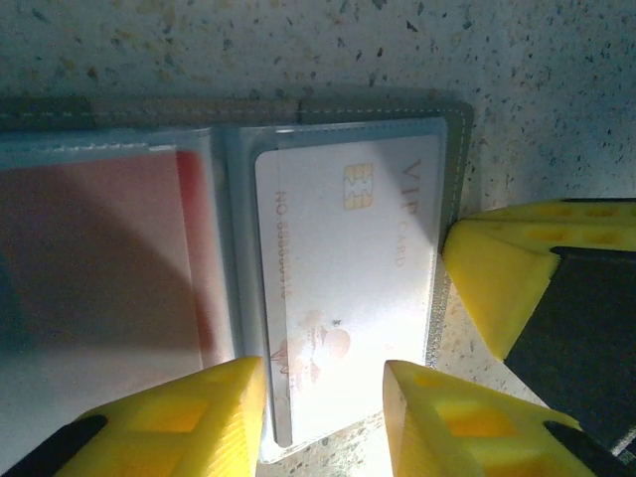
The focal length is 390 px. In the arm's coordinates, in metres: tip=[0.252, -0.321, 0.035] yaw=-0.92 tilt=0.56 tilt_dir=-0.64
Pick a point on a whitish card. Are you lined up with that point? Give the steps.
Whitish card: pixel (338, 288)
Where the gripper would land: (299, 352)
Gap right in the picture ≈ 0.011 m
Gap up in the picture ≈ 0.017 m
Picture right, in the arm's axes = (cos(yaw), sin(yaw)) = (cos(-0.92), sin(-0.92)) = (0.606, -0.796)
Picture up, in the arm's axes = (-sin(yaw), cos(yaw)) = (0.796, 0.606)
Move = gap right × picture right + gap up × picture up = 0.011 × (0.606, -0.796) + 0.017 × (0.796, 0.606) = (0.020, 0.002) m
Target = tip + move = (0.252, -0.321) + (0.020, 0.002) = (0.272, -0.319) m
Length of the move = √(0.020² + 0.002²) = 0.02010 m
Lined up (within 0.02 m)? 0.02010 ≥ 0.02, so no
